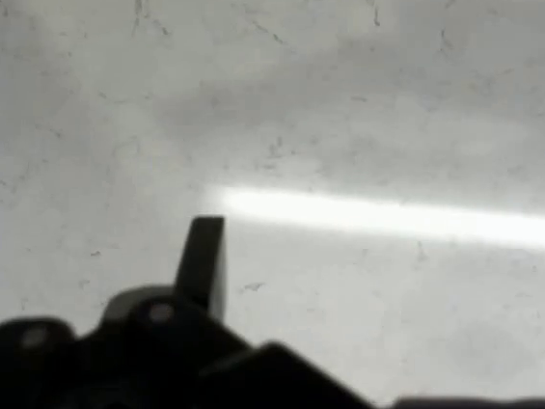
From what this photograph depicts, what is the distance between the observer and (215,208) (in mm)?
376

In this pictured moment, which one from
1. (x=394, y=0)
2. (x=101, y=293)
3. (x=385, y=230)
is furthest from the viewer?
(x=101, y=293)

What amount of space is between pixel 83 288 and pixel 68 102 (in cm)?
12.4

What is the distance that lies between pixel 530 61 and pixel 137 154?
0.635 feet

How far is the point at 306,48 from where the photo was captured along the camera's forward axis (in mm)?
318

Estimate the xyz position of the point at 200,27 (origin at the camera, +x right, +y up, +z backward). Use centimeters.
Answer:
(-3.2, 8.0, -31.4)

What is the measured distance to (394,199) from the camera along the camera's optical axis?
0.367 m

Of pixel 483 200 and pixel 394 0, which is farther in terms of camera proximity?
pixel 483 200

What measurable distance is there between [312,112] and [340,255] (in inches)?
3.63

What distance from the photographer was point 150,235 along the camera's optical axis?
1.279 feet

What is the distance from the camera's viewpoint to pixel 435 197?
14.35 inches

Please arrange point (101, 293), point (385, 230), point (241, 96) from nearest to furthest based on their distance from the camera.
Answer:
point (241, 96)
point (385, 230)
point (101, 293)

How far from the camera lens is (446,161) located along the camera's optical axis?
1.151 ft

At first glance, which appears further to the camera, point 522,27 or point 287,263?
point 287,263

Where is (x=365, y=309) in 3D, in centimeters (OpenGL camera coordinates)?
(5.4, -6.1, -41.6)

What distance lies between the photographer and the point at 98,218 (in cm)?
38.4

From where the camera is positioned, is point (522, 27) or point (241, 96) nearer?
point (522, 27)

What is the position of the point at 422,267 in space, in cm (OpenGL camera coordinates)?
(8.4, -3.5, -39.5)

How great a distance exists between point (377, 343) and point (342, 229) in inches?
3.68

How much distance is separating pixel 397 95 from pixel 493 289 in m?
0.140

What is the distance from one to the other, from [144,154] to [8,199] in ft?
0.269

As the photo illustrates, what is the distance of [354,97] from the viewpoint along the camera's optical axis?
0.332m

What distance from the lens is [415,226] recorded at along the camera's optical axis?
37.7 centimetres
